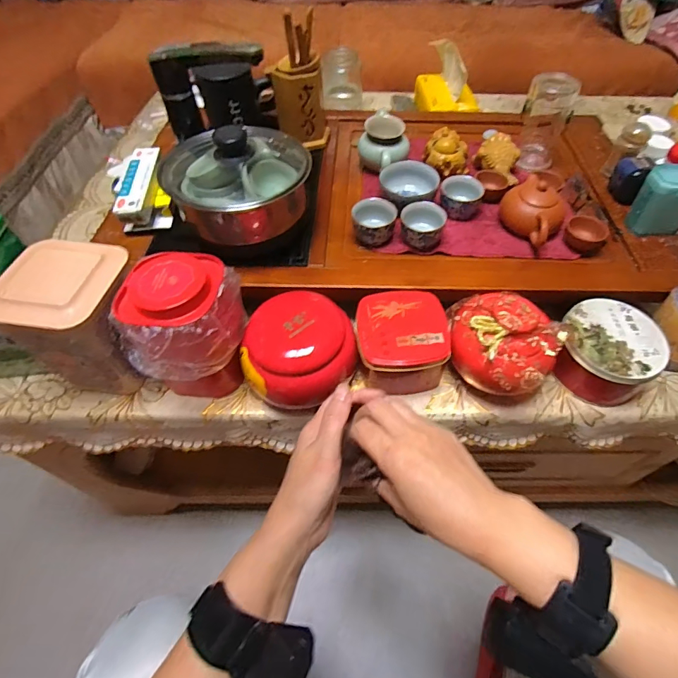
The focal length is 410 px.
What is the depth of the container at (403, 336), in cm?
47.4
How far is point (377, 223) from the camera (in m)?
0.510
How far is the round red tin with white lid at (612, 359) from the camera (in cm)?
47.2
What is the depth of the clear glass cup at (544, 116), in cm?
63.2
